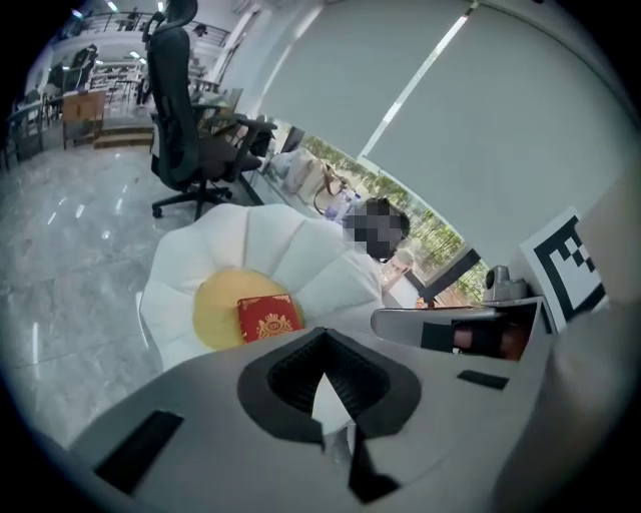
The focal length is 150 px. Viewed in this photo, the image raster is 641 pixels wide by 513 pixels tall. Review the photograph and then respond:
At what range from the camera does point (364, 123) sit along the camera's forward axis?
2.436 feet

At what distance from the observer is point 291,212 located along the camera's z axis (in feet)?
2.226

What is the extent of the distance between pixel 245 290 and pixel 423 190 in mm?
901

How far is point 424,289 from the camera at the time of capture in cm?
77.5

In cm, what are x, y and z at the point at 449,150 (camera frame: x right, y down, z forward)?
(61.6, -49.8, 51.7)

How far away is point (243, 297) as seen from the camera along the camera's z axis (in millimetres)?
458

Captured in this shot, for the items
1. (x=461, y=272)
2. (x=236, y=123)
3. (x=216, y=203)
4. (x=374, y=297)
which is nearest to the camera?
(x=374, y=297)

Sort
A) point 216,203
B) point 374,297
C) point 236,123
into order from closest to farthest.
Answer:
1. point 374,297
2. point 216,203
3. point 236,123

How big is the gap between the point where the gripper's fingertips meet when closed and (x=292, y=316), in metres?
0.395

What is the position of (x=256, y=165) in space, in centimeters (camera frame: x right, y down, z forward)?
(-41.4, -56.1, 84.5)

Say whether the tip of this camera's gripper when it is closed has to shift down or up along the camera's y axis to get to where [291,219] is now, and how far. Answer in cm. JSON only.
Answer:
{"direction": "up", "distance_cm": 20.4}

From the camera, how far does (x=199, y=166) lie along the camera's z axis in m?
0.522

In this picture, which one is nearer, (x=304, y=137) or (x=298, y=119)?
(x=298, y=119)

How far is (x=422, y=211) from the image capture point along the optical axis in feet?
3.256

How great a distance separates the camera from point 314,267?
0.624 m

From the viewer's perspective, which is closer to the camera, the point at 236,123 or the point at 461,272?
the point at 461,272

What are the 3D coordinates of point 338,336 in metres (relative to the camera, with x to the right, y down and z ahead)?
(0.011, 0.056, 0.094)

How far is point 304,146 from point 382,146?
867 mm

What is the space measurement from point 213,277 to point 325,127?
3.791 ft

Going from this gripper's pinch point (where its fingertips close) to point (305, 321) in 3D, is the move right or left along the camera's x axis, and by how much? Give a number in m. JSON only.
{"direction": "left", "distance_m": 0.070}

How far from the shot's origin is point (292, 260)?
63.2 cm

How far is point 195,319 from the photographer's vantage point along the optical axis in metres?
0.352

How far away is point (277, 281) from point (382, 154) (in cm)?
86.1

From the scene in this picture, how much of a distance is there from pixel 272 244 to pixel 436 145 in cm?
92.0

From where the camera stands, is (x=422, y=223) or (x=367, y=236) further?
(x=422, y=223)

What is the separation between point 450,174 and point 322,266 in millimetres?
750

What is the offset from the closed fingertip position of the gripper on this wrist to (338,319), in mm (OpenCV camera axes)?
(50, 180, 403)
